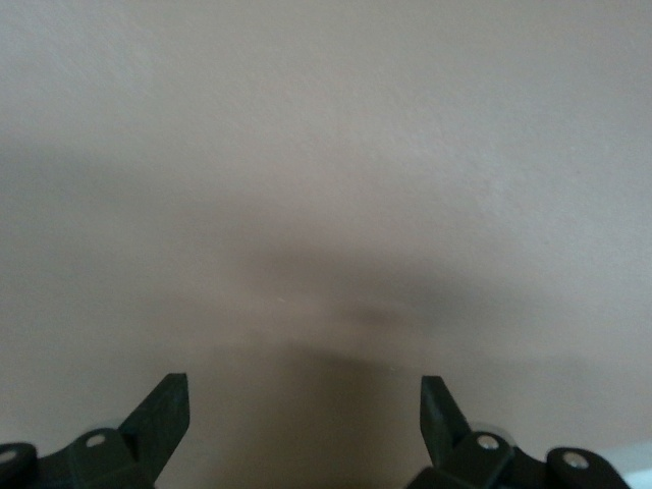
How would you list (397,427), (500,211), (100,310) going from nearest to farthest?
(100,310) < (500,211) < (397,427)

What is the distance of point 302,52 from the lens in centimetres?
22.8

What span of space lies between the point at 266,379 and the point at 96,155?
171 millimetres

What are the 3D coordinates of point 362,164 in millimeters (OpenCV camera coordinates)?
(21, -53, 248)

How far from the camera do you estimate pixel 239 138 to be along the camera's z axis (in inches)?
9.07

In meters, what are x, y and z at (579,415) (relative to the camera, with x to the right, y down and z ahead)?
(0.211, 0.141, 0.331)

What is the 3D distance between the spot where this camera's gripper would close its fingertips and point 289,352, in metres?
0.10

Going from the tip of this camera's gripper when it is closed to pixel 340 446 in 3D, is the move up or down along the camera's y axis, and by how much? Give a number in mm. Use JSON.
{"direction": "down", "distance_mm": 83}

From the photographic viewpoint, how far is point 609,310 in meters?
0.31

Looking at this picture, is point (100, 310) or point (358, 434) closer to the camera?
point (100, 310)

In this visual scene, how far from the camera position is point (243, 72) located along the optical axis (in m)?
0.22

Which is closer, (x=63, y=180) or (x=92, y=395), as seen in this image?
(x=63, y=180)

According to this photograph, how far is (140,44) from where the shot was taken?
21.0 cm

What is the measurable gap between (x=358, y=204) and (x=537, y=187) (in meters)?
0.13

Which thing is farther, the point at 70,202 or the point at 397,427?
the point at 397,427

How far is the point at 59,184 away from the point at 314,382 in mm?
197

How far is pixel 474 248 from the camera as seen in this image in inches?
10.90

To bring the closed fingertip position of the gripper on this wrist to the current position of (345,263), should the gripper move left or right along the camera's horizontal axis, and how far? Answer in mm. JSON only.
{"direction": "right", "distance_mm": 21}

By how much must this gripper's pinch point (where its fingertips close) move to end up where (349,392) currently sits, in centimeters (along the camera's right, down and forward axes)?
(2.5, 4.0, 11.6)

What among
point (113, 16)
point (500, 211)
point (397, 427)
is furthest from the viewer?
point (397, 427)

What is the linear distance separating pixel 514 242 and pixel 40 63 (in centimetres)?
30.8

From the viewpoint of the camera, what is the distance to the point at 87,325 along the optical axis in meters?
0.23

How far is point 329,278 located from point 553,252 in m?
0.17

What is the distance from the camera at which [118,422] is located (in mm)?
250

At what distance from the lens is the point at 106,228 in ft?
0.74

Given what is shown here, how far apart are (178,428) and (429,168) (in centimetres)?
20.4

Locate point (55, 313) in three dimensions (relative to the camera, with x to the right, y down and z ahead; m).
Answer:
(-0.160, 0.038, 0.229)
